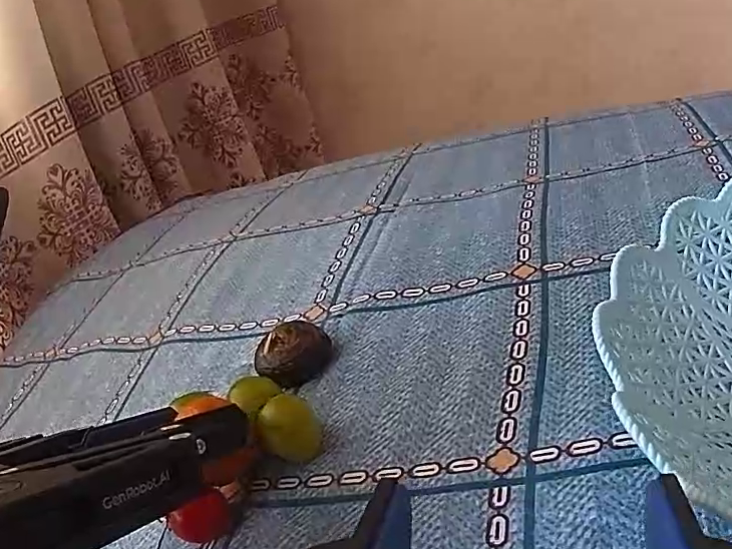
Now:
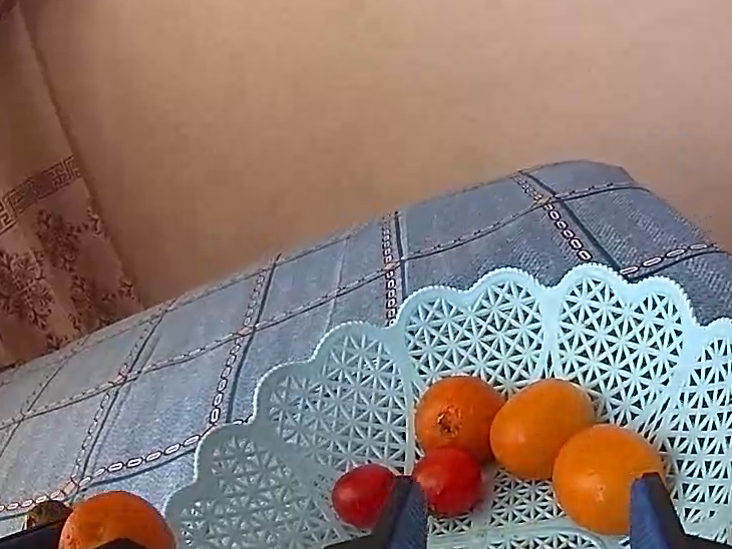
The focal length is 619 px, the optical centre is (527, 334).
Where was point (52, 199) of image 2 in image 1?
[249, 45]
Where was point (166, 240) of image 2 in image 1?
[364, 103]
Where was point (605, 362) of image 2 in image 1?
out of view
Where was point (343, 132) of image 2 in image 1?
[571, 24]
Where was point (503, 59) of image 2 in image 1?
out of view
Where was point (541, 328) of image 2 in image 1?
out of view
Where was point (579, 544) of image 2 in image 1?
out of view
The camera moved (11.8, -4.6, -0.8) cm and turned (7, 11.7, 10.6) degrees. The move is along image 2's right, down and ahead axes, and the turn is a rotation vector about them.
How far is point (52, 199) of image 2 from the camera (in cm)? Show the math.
In image 1: (249, 45)
Lens distortion: too large to triangulate
Depth by eye ≈ 91.5 cm
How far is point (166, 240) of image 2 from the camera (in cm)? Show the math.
In image 1: (364, 103)
Lens distortion: too large to triangulate
Depth by eye ≈ 111.5 cm
